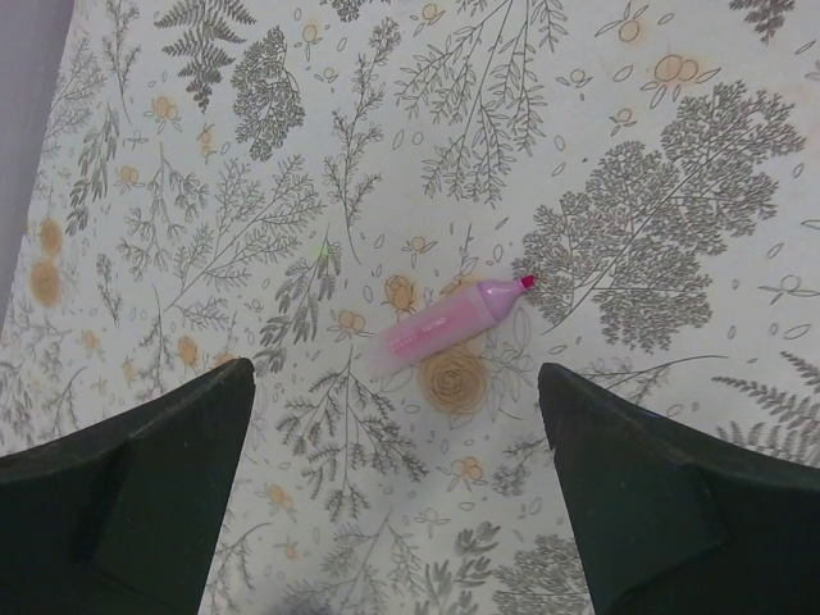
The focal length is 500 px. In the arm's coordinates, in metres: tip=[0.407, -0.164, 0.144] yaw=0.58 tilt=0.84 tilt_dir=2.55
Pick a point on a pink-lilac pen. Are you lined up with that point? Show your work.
Pink-lilac pen: at (477, 308)
Spot straight below the gripper: (488, 323)
Gap right in the picture ≈ -0.004 m
Gap up in the picture ≈ 0.008 m
Picture right, in the arm's axes = (cos(yaw), sin(yaw)) = (cos(0.58), sin(0.58)) = (0.836, 0.548)
Picture up, in the arm's axes = (-sin(yaw), cos(yaw)) = (-0.548, 0.836)
Move = gap right × picture right + gap up × picture up = -0.004 × (0.836, 0.548) + 0.008 × (-0.548, 0.836) = (-0.008, 0.004) m
New position = tip + move = (0.407, -0.164) + (-0.008, 0.004) = (0.399, -0.160) m
Length of the move = √((-0.008)² + 0.004²) = 0.009 m
Lined up (within 0.02 m)? 0.009 < 0.02, so yes
